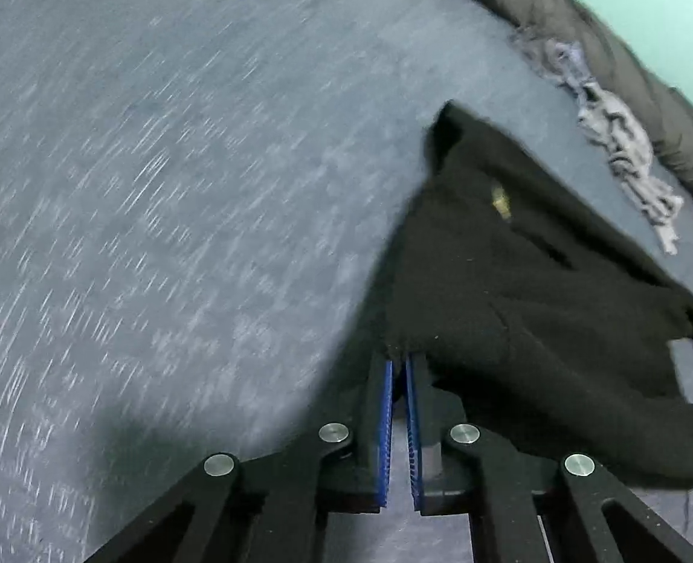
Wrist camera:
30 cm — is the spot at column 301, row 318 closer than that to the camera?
Yes

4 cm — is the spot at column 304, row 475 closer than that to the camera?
No

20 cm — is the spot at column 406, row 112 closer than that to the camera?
No

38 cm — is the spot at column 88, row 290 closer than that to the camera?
Yes

